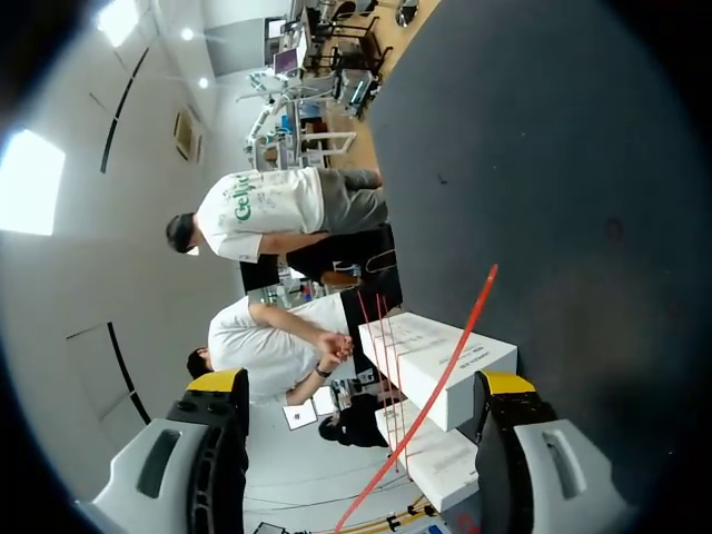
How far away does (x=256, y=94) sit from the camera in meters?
1.90

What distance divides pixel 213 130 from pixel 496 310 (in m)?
5.37

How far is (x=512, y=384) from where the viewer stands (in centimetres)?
7.3

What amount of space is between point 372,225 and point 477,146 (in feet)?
3.27

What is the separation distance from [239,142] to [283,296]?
10.434 ft

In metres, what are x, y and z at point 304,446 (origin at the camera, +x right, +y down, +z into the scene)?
(-0.842, 2.532, 2.637)

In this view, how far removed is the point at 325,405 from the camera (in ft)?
7.79

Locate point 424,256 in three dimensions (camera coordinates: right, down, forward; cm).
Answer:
(10.4, -2.6, 38.4)

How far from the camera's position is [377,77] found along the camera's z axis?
1700mm

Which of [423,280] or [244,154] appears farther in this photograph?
[244,154]

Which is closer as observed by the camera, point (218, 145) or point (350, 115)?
point (350, 115)

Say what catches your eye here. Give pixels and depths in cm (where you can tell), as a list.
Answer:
- tape [475, 316]
- boxes [415, 337]: 32.6 cm

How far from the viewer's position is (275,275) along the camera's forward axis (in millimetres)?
2141

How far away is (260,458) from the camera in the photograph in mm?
2312

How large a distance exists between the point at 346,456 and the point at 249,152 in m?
5.33

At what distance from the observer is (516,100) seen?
5.68 inches

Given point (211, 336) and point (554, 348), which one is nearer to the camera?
point (554, 348)

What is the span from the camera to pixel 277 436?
2.86m
